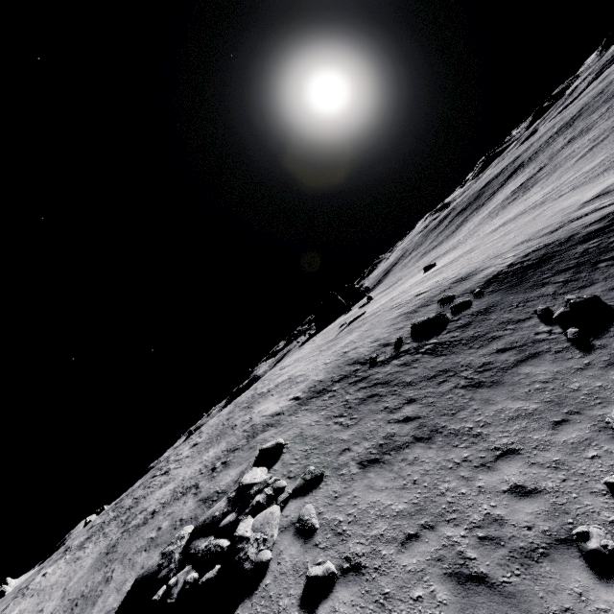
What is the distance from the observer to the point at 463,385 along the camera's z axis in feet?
33.4

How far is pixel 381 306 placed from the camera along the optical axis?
3309cm

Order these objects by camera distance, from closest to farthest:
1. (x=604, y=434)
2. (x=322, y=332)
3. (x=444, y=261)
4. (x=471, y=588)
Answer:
(x=471, y=588)
(x=604, y=434)
(x=444, y=261)
(x=322, y=332)

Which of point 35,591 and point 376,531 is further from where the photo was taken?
point 35,591

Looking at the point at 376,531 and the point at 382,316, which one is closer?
the point at 376,531

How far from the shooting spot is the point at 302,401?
57.3 feet

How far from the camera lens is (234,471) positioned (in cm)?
1358

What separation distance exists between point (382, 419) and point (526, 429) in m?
4.60

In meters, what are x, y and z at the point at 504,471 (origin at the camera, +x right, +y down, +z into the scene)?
(4.24, 3.54, 6.61)

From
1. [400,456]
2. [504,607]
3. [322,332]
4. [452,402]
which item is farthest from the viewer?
[322,332]

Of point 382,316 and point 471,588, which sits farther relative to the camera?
point 382,316

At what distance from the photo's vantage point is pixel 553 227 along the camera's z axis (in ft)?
61.8

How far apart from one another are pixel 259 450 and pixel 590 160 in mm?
42073

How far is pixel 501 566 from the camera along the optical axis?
507 cm

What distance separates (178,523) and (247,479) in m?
4.03

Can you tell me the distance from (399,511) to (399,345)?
1027 centimetres

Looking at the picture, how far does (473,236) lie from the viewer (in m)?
44.7

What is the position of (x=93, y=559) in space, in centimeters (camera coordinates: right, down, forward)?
(-1072, 1270, 1542)

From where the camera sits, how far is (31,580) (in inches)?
755

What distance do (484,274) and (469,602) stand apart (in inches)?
675

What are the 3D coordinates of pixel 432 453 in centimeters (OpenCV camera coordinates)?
(335, 391, 821)

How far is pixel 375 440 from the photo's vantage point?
396 inches

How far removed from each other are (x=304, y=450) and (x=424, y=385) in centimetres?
520
